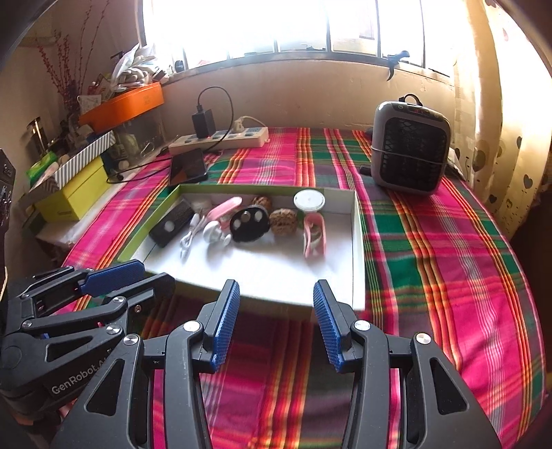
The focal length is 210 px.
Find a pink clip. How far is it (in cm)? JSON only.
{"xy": [313, 219], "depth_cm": 22.1}
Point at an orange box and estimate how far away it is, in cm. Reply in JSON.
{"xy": [133, 103], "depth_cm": 38.2}
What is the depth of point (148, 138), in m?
0.516
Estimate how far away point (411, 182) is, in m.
0.253
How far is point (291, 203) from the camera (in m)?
0.259
